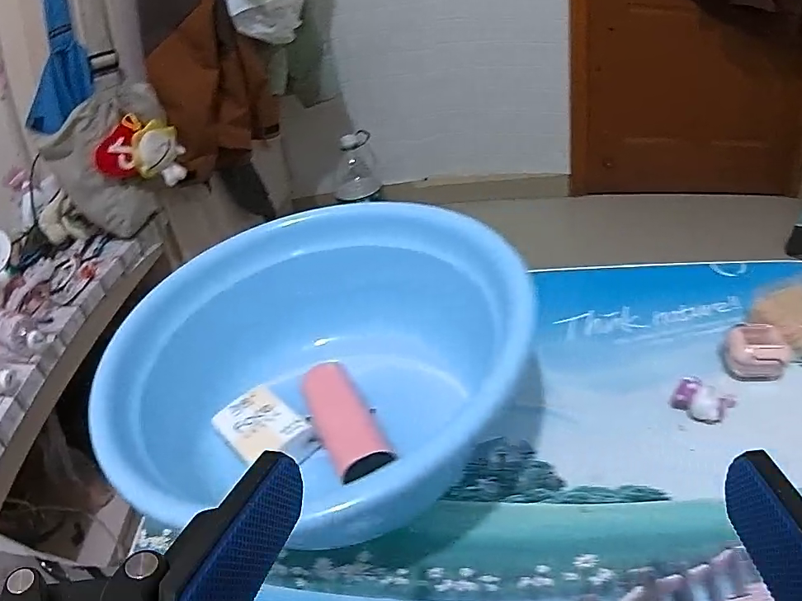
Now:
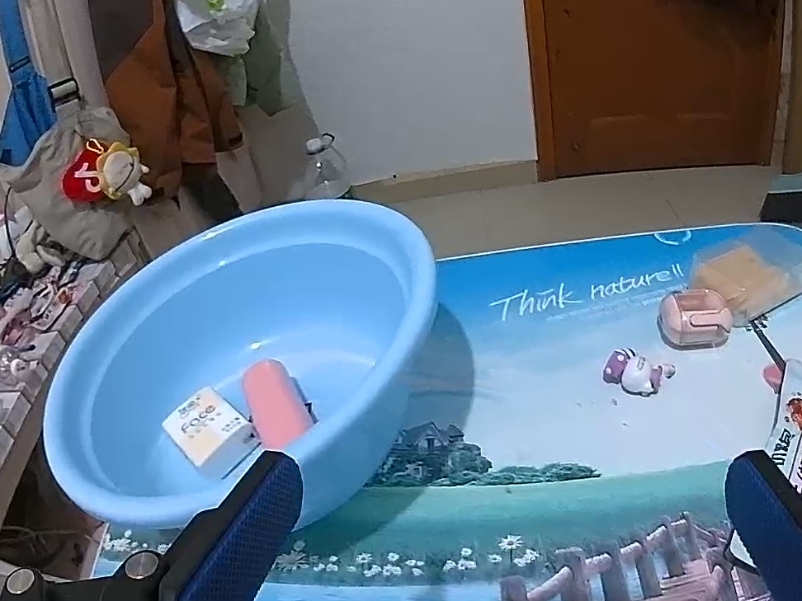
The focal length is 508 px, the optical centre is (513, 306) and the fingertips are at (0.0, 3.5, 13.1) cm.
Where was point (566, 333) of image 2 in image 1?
[633, 357]
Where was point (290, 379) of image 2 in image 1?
[352, 382]
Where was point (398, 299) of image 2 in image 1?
[484, 313]
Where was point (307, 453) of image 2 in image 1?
[417, 467]
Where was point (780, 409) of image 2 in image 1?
out of view
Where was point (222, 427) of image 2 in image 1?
[281, 428]
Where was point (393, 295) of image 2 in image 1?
[476, 308]
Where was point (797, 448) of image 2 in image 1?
out of view
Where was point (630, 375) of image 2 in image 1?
[698, 403]
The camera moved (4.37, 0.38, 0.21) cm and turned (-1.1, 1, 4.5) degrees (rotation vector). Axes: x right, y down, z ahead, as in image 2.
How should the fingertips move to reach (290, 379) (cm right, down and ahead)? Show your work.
Match in image 1: (352, 382)
Lens distortion: too large to triangulate
Depth by eye: about 30.4 cm
Right of the camera: about -14.4 cm
Down from the camera: about 4.7 cm
Offset = (right, down, depth) - fingertips = (-14.4, 4.7, 30.4) - (0.0, 3.5, 13.1) = (-14.4, 1.2, 17.3) cm
Would closing now pinch that exact spot? no
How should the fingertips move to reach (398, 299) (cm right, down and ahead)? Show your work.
Match in image 1: (484, 313)
Lens distortion: small
With the camera's turn undone = (484, 313) rotated by (1.1, -1, -4.5) degrees = (475, 306)
Shift in x = 475 - 398 = 77 px
Pixels from centre = 475 - 513 = -38 px
Depth = (focal length * move right - pixels from centre * move ahead) / shift = (508 * 4.37 - (-38) * 0.21) / 77 = (2219.96 - (-7.98)) / 77 = 2227.94 / 77 = 28.9 cm
Right of the camera = (x - centre x) * depth / focal length = (398 - 513) * 28.9 / 508 = -6.5 cm
Down from the camera = (y - centre y) * depth / focal length = (299 - 306) * 28.9 / 508 = -0.4 cm
Offset = (right, down, depth) - fingertips = (-6.5, -0.4, 28.9) - (0.0, 3.5, 13.1) = (-6.5, -3.9, 15.8) cm
Would closing now pinch that exact spot? no
